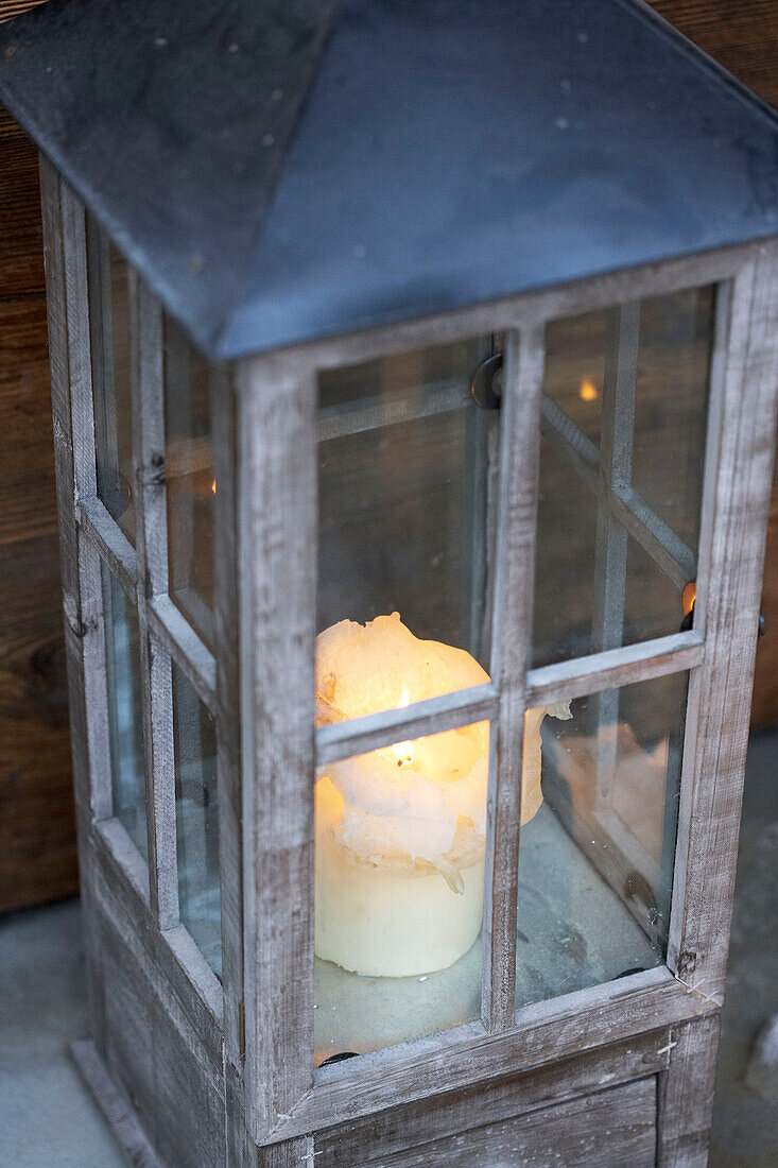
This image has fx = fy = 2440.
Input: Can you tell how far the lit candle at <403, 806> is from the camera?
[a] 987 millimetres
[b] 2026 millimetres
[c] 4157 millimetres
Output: a
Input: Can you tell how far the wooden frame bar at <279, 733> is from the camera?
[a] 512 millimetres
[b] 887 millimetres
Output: b
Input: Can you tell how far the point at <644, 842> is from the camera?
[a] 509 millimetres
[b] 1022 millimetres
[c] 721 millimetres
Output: b
